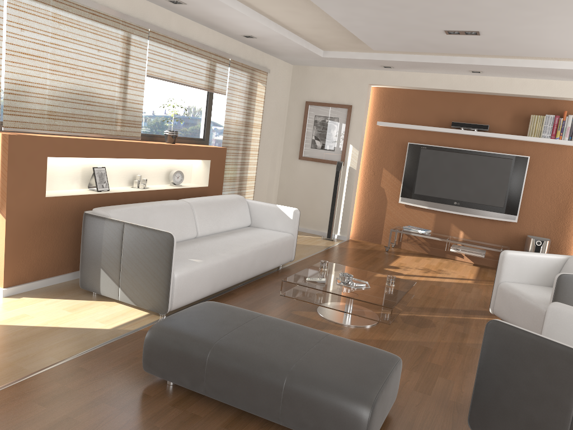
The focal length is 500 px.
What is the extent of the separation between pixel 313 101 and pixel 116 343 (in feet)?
17.2

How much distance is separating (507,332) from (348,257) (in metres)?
3.98

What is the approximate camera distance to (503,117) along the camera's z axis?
21.8 feet

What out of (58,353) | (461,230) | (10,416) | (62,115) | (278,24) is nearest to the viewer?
(10,416)

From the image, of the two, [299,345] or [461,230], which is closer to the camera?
[299,345]

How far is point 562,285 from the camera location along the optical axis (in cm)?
378

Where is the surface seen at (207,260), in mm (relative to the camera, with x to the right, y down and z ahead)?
(-636, 362, 3984)

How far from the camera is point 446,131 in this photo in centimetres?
678

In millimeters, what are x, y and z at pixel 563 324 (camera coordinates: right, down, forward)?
(1601, 633, 2871)

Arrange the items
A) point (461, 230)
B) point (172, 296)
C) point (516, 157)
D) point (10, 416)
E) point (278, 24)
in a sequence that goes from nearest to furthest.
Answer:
point (10, 416)
point (172, 296)
point (278, 24)
point (516, 157)
point (461, 230)

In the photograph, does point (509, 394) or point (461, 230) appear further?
point (461, 230)

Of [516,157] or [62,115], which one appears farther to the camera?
[516,157]

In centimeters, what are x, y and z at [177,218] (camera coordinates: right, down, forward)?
(-99, 3, 450)

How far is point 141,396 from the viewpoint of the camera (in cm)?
260

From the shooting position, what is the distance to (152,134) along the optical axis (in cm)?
534

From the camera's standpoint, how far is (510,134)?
662cm

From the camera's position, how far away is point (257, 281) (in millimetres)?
4846

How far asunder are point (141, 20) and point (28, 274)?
2.44 metres

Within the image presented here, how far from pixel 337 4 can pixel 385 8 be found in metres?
0.39

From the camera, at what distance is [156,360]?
265cm

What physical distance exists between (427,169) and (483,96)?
1210 millimetres

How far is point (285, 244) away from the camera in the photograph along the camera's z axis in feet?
17.3

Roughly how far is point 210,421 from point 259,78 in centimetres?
513
